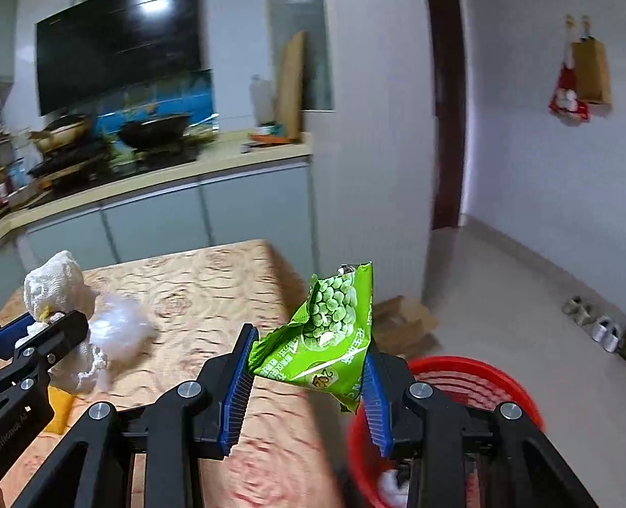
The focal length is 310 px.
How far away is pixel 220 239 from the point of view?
1.054 meters

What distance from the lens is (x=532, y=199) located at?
5.052 ft

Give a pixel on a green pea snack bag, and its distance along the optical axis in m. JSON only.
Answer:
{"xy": [328, 330], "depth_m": 0.106}

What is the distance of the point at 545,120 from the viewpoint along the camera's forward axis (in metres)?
1.263

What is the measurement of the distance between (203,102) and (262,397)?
1425 millimetres

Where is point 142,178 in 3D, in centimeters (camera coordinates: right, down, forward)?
(-55.4, -25.0, 87.4)

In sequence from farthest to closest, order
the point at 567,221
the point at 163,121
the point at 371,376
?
the point at 567,221 → the point at 163,121 → the point at 371,376

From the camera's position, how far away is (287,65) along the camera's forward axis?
982 mm

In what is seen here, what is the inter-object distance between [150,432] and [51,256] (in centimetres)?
121.8

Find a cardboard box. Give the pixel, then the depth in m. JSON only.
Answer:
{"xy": [403, 325], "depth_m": 0.974}

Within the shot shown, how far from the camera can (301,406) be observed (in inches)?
10.82

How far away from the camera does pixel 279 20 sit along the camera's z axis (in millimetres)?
1057

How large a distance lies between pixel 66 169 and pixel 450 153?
2198 mm

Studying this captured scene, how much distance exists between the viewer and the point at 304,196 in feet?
3.583

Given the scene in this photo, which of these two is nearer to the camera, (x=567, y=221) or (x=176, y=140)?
(x=176, y=140)

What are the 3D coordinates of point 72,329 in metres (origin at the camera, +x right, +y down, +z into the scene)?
(-0.129, 0.040, 0.124)

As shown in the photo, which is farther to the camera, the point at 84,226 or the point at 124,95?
the point at 124,95

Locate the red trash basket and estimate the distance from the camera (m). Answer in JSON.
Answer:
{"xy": [473, 380], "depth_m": 0.303}

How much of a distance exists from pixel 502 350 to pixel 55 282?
55.87 inches

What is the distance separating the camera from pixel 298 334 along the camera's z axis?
0.110 m
